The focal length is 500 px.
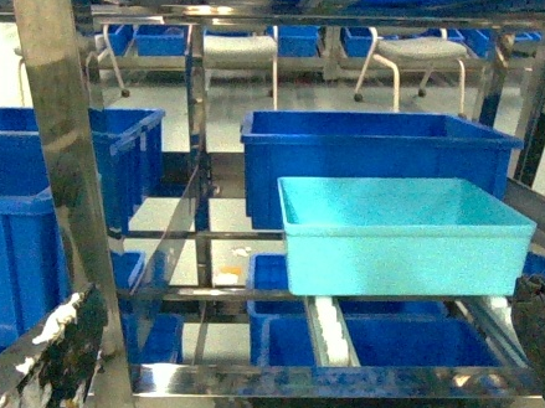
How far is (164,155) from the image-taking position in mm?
1182

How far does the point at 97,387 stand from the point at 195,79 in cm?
75.5

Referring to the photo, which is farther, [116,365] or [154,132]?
[154,132]

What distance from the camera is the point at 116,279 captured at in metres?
0.415

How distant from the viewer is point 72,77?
0.326 metres

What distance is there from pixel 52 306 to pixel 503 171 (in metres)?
0.747

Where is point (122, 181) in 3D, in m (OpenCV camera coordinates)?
(-0.242, -0.037, 0.805)

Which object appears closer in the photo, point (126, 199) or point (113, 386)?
point (113, 386)

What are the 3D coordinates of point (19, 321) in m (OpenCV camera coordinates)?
(-0.256, 0.119, 0.508)

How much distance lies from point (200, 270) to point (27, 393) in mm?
1216

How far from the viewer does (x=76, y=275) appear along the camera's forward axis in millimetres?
404

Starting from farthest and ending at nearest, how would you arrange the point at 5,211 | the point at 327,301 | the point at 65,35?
1. the point at 327,301
2. the point at 5,211
3. the point at 65,35

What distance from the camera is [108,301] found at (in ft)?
1.383

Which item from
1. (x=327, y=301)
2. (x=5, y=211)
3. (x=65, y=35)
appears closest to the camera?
(x=65, y=35)

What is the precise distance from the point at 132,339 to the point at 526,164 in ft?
3.280

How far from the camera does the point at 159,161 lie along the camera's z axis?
44.52 inches

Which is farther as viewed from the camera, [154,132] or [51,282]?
[154,132]

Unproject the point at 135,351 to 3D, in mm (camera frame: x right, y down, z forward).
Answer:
(-132, 142, 487)

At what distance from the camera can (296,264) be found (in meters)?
0.645

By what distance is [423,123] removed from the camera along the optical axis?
1.151 meters

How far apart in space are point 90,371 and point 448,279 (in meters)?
0.623

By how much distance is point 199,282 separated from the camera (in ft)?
4.230

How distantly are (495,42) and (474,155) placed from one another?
1.092 ft
